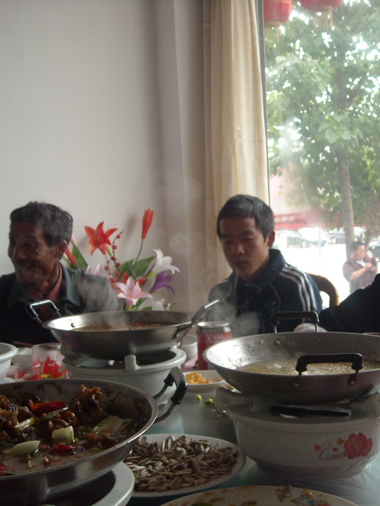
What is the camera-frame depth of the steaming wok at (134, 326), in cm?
118.1
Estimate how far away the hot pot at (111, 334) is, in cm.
118.1
